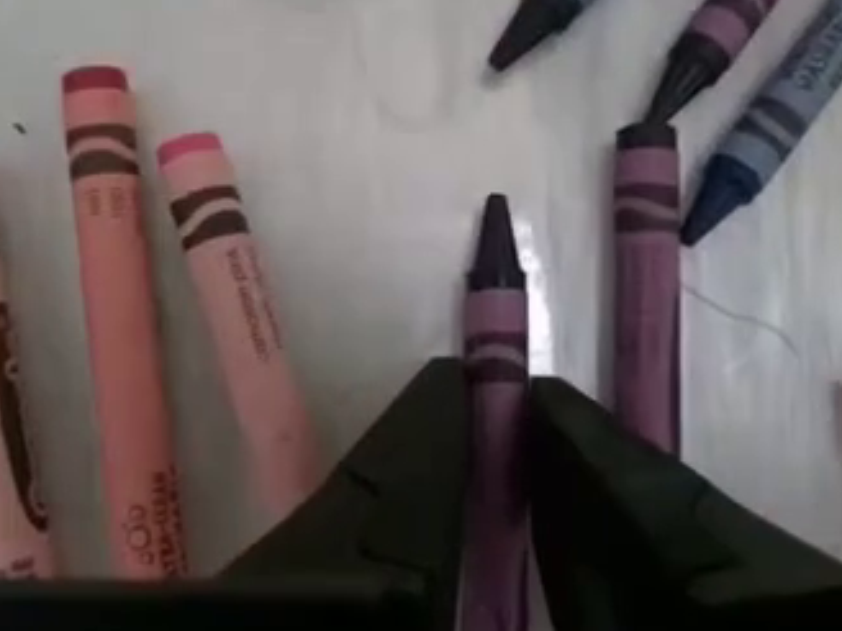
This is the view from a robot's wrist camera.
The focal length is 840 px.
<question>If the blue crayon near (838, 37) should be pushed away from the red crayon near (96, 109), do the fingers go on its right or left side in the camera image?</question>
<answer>left</answer>
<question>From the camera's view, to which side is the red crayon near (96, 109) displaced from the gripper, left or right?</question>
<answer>left</answer>
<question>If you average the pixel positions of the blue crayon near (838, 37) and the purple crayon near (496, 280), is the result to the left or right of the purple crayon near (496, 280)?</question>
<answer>right</answer>
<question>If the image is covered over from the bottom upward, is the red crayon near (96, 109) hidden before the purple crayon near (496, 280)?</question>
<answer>no</answer>
